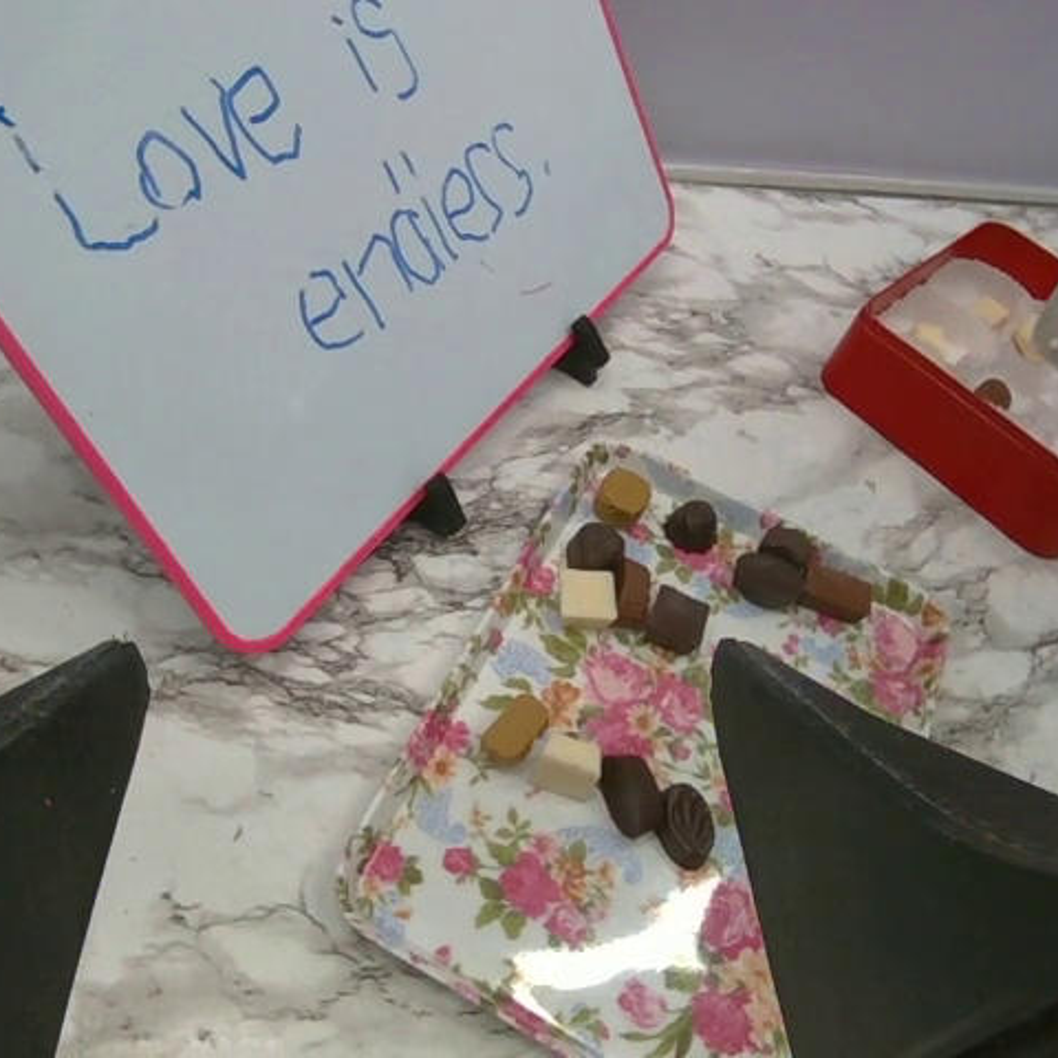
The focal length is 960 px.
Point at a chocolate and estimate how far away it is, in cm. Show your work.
Pixel: (686, 827)
Edge pixels: (681, 866), (693, 788)
Size in the image = √((693 - 681)² + (866 - 788)²) = 79 px
Physical size ≈ 3.3 cm
Depth = focal length · physical size / size in the image = 960 · 3.3 / 79 = 40.1 cm
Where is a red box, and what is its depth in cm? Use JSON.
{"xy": [966, 441], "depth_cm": 55.4}
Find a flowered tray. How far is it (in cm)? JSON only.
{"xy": [543, 913], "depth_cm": 39.1}
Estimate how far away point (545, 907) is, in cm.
39.3
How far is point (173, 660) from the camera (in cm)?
43.0
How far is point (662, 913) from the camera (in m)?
0.40
